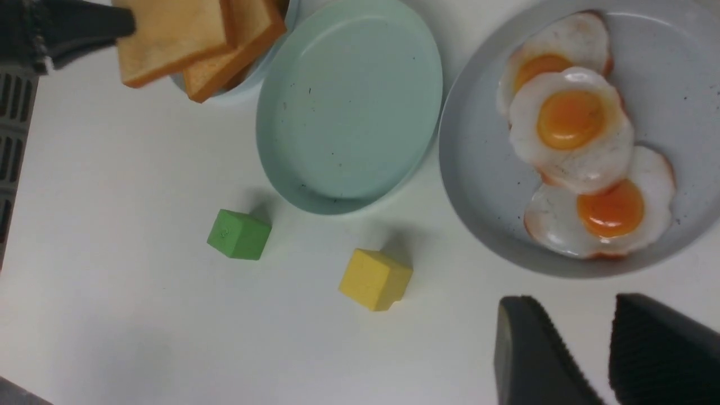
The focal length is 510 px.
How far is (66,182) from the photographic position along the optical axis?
67.7cm

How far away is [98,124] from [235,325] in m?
0.357

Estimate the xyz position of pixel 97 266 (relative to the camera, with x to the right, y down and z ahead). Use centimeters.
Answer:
(-32.6, 6.6, 61.1)

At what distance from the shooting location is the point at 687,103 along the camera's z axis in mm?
305

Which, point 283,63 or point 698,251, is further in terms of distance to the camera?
point 283,63

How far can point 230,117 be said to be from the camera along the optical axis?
0.524 meters

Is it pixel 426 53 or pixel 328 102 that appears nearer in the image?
pixel 426 53

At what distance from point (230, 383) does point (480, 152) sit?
1.006 feet

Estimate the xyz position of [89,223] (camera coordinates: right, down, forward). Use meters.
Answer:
(-0.347, 0.015, 0.633)

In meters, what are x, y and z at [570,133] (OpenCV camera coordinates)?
(0.124, -0.049, 0.318)

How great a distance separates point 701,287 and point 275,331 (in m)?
0.321

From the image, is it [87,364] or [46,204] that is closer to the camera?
[87,364]

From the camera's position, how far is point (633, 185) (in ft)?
1.011

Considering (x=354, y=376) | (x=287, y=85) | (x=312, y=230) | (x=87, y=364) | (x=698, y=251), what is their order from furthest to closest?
(x=87, y=364), (x=287, y=85), (x=312, y=230), (x=354, y=376), (x=698, y=251)

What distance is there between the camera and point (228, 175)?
51.3 cm

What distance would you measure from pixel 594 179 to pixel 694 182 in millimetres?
54

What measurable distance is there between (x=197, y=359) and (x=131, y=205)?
0.685ft

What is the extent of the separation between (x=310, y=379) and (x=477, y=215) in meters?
0.196

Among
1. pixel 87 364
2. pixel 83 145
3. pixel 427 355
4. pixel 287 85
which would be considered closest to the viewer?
pixel 427 355

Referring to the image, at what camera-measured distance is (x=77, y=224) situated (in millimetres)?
647

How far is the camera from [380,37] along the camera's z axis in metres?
0.433

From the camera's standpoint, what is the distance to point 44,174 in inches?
27.98

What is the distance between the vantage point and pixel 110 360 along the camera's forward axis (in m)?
0.571
